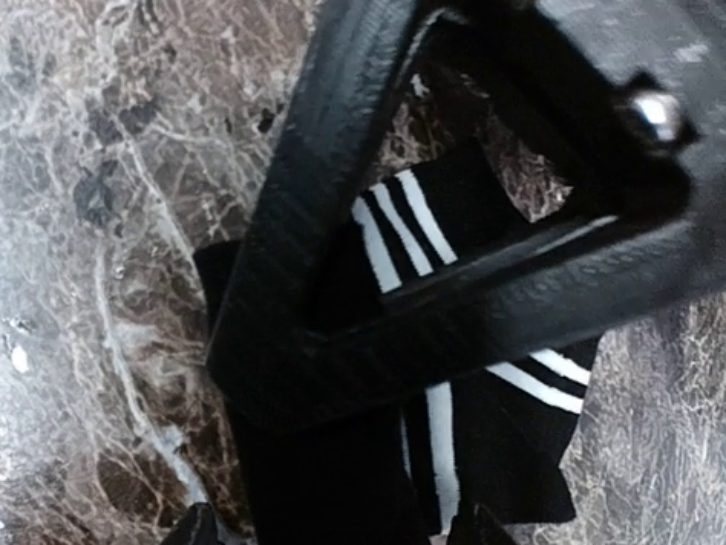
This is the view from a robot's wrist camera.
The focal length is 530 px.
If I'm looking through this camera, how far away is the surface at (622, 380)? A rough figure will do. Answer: 6 in.
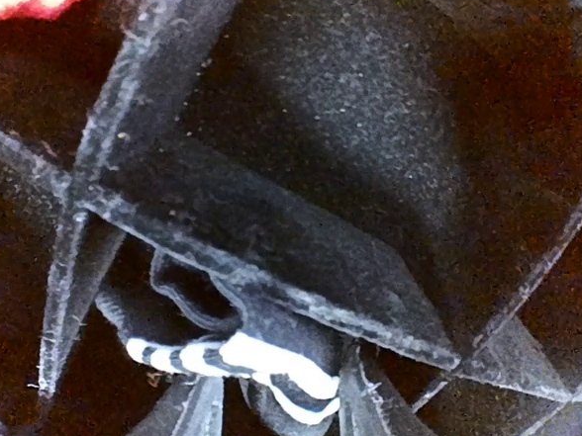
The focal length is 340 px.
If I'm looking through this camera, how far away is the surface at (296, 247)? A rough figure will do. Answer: 3 in.
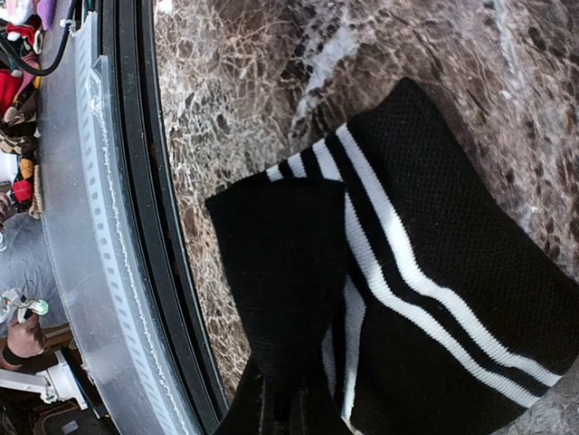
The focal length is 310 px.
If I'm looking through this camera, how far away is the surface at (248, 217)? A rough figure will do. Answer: 3 in.
